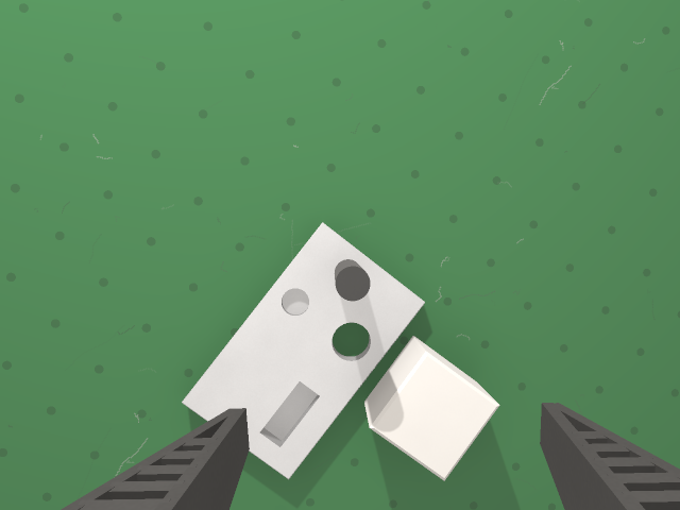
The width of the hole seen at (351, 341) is 0.02 m.
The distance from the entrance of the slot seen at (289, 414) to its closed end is 0.01 m.
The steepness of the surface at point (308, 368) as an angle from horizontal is 0 degrees.
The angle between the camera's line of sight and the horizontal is 88 degrees.
